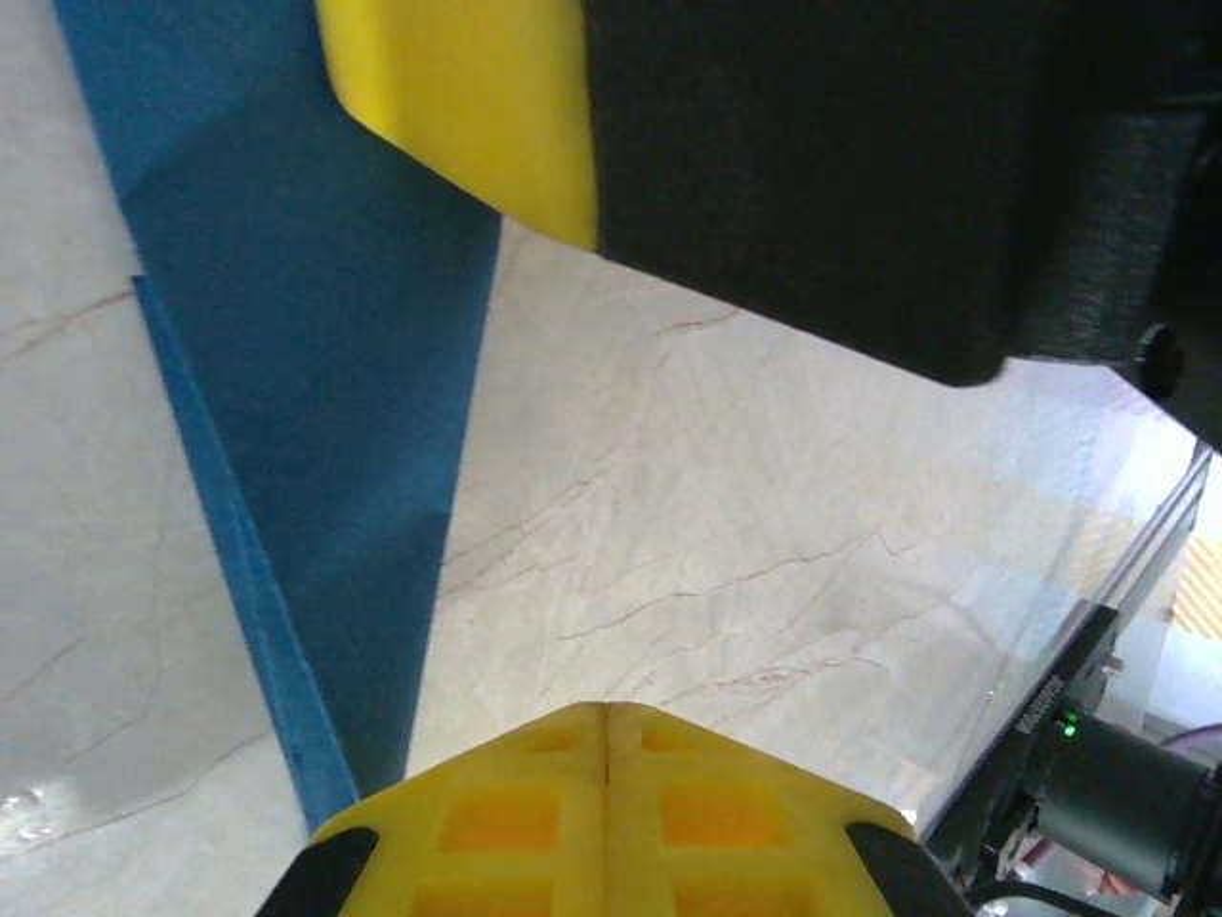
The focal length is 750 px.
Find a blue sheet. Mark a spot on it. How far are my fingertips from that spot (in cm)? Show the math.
Where the fingertips would meet: at (606, 744), depth: about 9.3 cm
Blue sheet: at (316, 281), depth: about 8.2 cm
Forward = object depth - fingertip depth = 8.2 - 9.3 = -1.1 cm
Right of the fingertips: about -3.2 cm
Down from the fingertips: about -5.5 cm
Total distance = sqrt(forward^2 + right^2 + down^2) = sqrt((-1.1)^2 + (-3.2)^2 + (-5.5)^2) = 6.5 cm
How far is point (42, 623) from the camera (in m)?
0.073
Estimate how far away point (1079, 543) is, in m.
0.345
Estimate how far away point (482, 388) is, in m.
0.101
